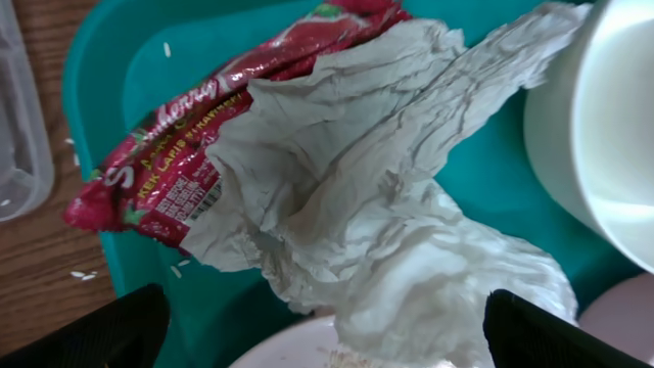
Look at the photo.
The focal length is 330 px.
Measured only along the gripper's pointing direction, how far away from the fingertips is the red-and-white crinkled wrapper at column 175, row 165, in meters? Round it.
0.05 m
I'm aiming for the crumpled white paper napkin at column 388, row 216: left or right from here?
right
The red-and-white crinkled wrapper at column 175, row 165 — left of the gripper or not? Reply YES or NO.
YES
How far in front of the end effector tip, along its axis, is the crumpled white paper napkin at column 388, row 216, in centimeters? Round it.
3 cm
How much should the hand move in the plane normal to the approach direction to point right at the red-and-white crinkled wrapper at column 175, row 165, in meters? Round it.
left: 0.06 m and up: 0.02 m
